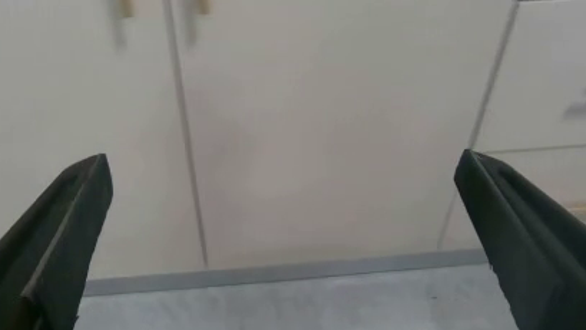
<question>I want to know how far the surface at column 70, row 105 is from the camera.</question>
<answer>55.7 centimetres</answer>
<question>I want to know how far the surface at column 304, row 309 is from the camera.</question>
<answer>85.8 centimetres</answer>
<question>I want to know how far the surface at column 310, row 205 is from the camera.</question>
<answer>73.5 centimetres</answer>
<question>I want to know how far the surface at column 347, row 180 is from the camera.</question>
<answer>71.3 centimetres</answer>
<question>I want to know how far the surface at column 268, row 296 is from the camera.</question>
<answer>87.7 centimetres</answer>
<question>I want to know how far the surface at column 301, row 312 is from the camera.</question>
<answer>85.3 centimetres</answer>
